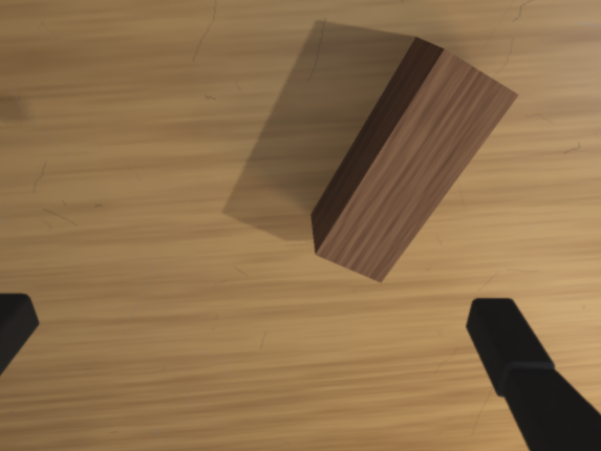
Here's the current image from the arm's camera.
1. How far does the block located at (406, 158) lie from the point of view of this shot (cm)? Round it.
17 cm
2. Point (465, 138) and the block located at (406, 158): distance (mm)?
23 mm
